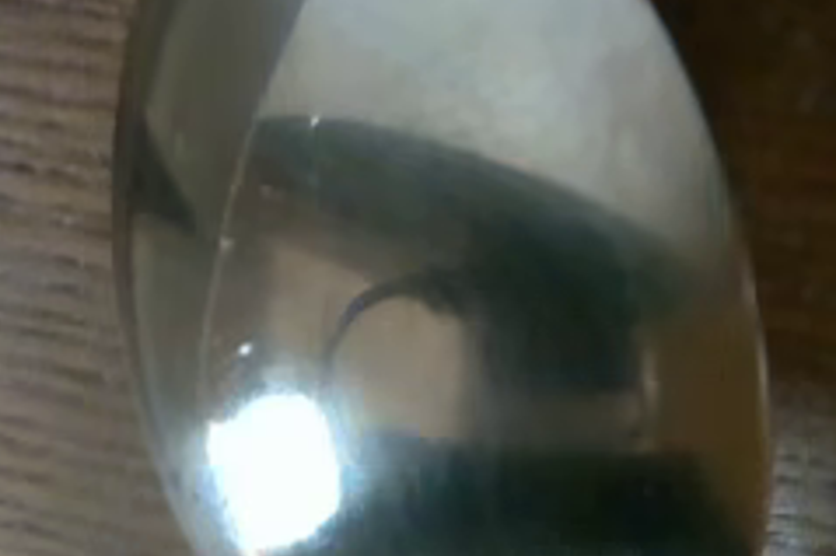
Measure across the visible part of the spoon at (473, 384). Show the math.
Real span ≈ 4.3 cm
Endpoints: (153, 445), (758, 331)
Span in the image = √((758 − 153)² + (445 − 331)²) = 616 px
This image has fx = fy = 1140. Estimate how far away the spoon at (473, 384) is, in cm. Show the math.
Depth = focal length × real span / span in the image = 1140 × 4.3 / 616 = 8.0 cm
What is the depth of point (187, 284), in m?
0.077
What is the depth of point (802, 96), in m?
0.076
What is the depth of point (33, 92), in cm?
8.3
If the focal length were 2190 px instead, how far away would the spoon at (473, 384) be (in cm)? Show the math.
Depth = focal length × real span / span in the image = 2190 × 4.3 / 616 = 15.3 cm
